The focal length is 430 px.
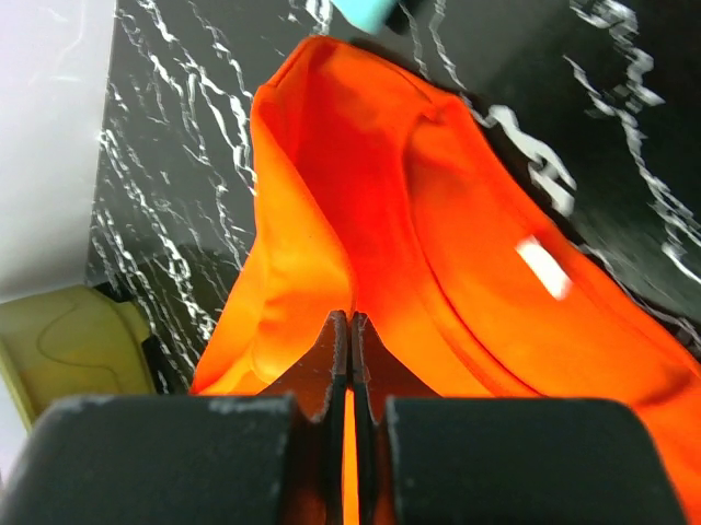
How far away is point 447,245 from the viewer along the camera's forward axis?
8.49 inches

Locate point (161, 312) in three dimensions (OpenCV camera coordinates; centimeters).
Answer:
(-25.5, 5.9, 56.3)

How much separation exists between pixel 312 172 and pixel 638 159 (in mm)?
161

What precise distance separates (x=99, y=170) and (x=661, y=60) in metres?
0.609

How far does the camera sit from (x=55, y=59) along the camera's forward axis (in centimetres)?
39.9

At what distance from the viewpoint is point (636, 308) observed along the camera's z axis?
0.544ft

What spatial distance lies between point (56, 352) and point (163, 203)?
0.898ft

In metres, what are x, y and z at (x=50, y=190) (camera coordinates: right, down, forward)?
(-0.393, -0.099, 0.548)

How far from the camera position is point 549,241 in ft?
0.584

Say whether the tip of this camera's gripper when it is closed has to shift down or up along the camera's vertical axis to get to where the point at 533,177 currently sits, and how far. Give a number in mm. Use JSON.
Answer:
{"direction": "up", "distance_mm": 57}

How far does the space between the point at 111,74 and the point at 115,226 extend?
0.720ft

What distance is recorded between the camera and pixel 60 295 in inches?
25.24

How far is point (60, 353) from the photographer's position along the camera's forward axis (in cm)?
54.9

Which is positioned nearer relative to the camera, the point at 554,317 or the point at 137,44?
the point at 554,317

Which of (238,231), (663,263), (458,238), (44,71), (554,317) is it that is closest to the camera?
(663,263)

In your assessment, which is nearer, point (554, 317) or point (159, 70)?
point (554, 317)

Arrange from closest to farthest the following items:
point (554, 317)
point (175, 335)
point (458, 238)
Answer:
point (554, 317) < point (458, 238) < point (175, 335)

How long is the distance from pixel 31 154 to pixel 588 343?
577 millimetres

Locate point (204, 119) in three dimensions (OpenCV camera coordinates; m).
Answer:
(-0.121, -0.119, 0.343)

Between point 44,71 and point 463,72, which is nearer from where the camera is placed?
point 463,72

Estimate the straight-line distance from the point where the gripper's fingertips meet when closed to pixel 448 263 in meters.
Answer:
0.088

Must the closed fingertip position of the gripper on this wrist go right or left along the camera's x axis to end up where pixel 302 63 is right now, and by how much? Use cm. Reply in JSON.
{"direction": "left", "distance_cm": 2.6}

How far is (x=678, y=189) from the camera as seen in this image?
5.77 inches

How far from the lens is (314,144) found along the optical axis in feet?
0.804

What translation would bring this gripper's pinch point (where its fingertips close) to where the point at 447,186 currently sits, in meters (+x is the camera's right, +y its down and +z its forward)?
(0.046, -0.058, 0.056)

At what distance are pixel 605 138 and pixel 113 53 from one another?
1.490ft

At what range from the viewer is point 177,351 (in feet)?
1.859
